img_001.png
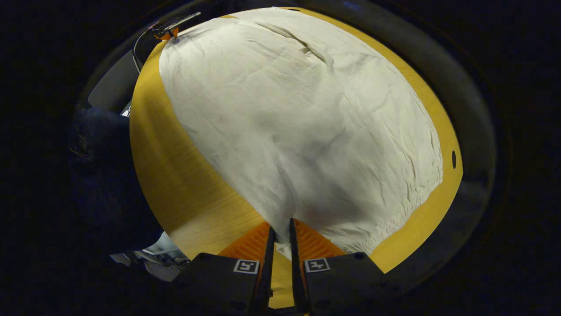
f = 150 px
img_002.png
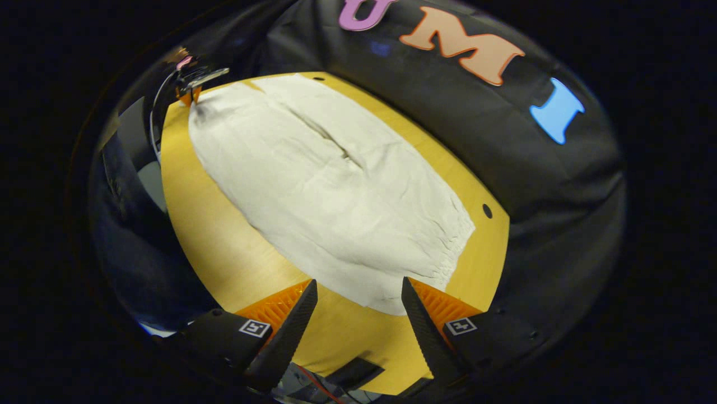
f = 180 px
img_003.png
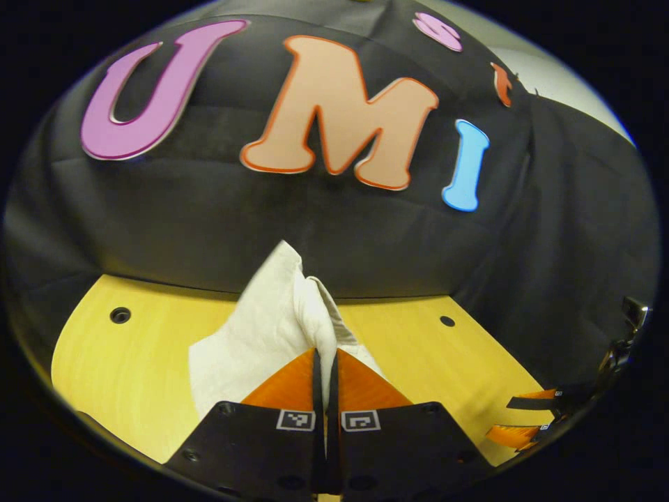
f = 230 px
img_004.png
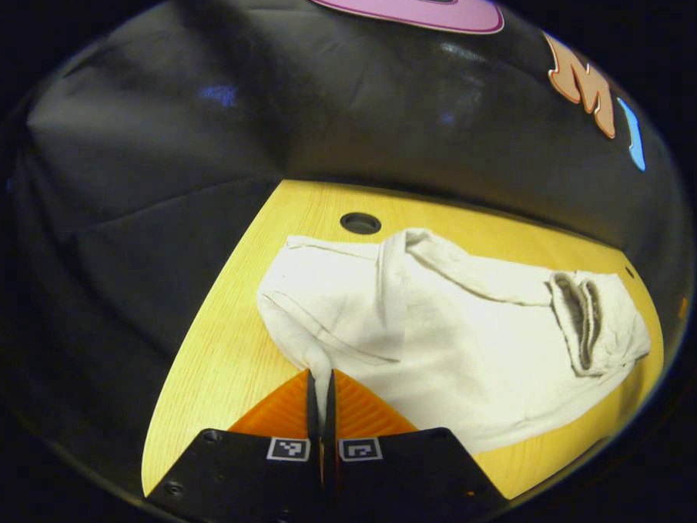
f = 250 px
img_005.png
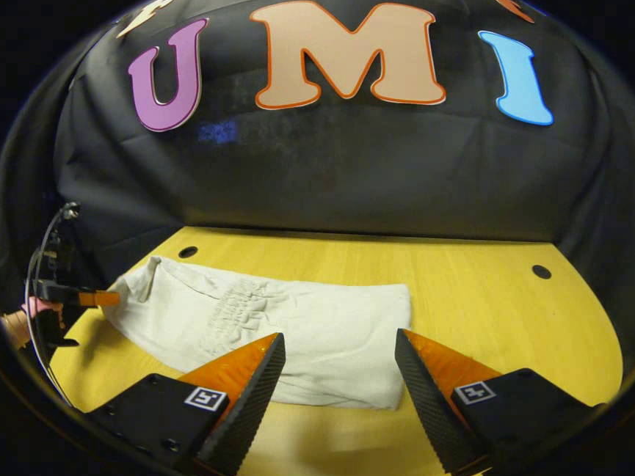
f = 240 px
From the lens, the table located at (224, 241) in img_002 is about 18.6 centimetres away.
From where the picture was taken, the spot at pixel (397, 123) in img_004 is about 29.6 centimetres away.
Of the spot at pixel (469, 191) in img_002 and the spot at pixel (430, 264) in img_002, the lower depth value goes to the spot at pixel (430, 264) in img_002.
